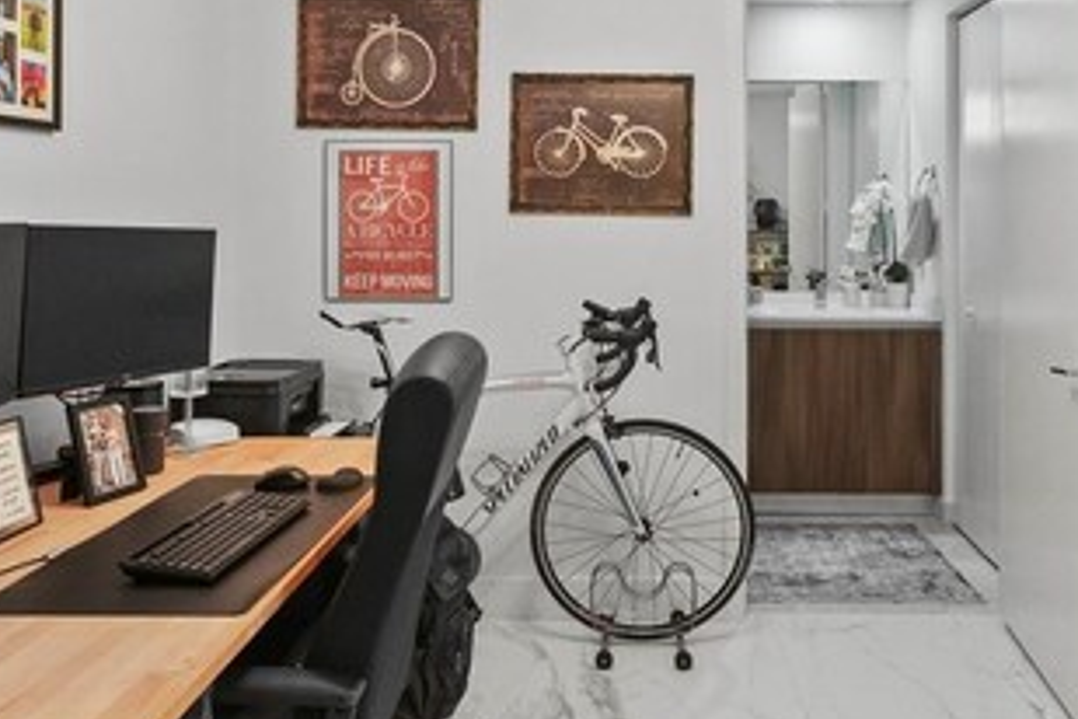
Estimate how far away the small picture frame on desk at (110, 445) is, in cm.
212.9
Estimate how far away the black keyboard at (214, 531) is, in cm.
176.2
